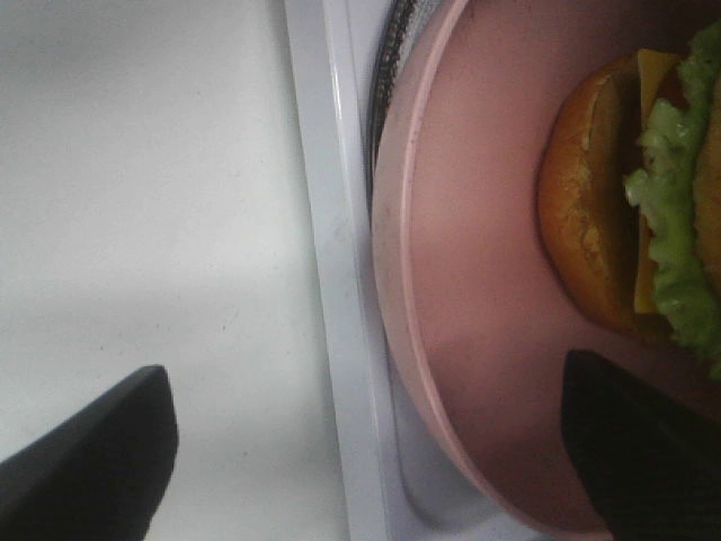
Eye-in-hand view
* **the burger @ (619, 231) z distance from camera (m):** 0.184
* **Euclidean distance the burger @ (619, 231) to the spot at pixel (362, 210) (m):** 0.085
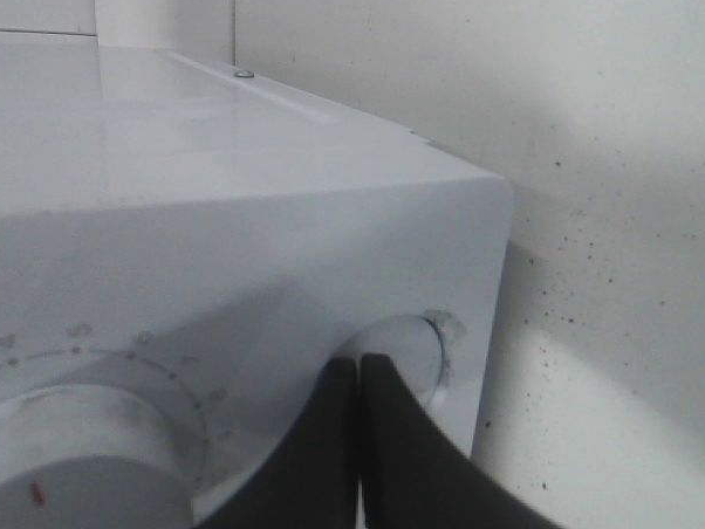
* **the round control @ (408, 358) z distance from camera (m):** 0.120
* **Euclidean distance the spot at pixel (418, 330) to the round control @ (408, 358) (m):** 0.006
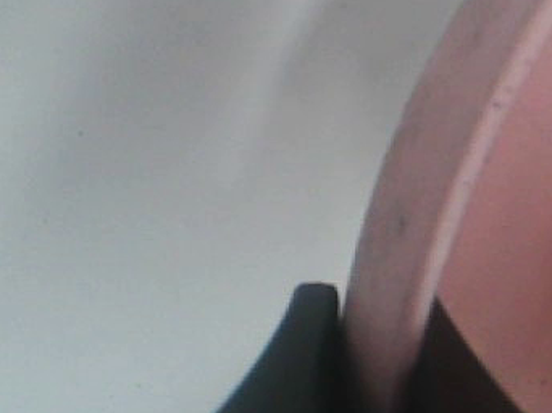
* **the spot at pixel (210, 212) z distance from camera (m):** 0.210
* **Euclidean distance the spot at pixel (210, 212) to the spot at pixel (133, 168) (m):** 0.023
